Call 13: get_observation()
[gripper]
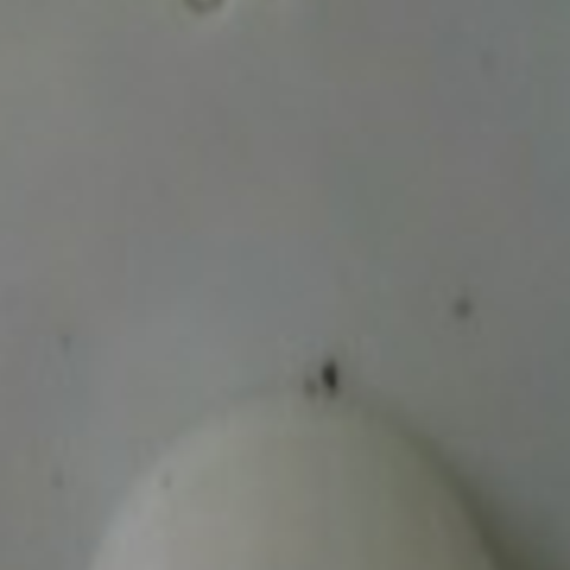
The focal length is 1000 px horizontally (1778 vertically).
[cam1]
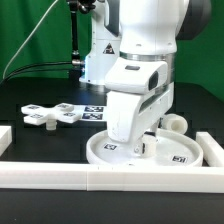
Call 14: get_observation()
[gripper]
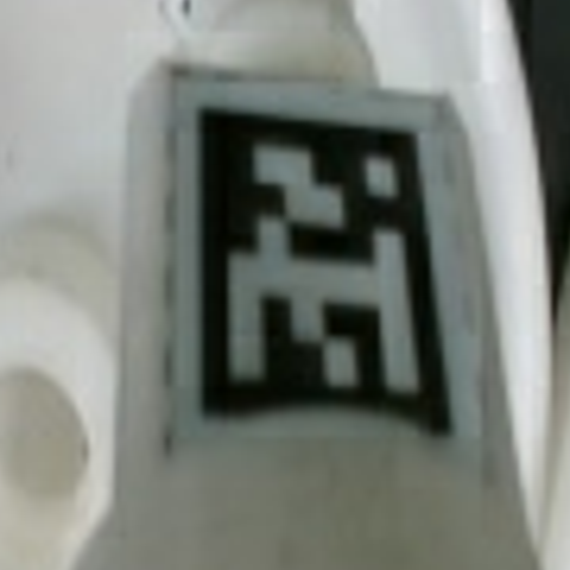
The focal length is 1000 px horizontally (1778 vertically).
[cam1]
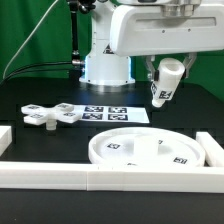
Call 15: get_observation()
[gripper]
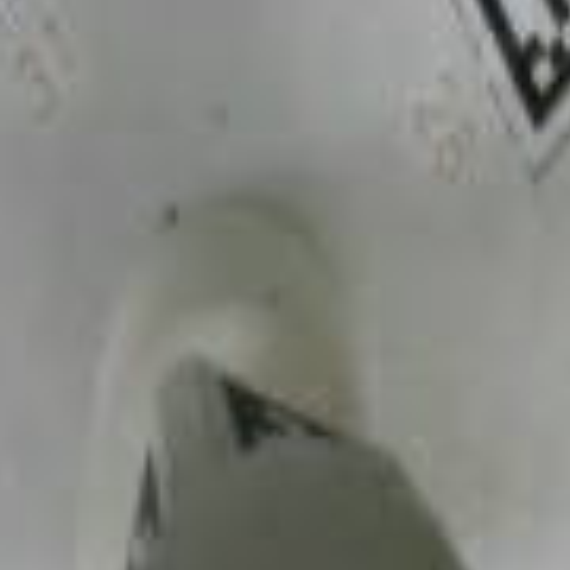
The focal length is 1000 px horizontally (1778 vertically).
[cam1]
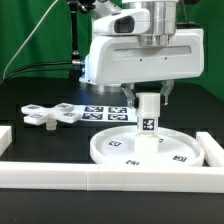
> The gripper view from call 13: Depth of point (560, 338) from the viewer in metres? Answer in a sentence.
The camera is 0.090m from point (560, 338).
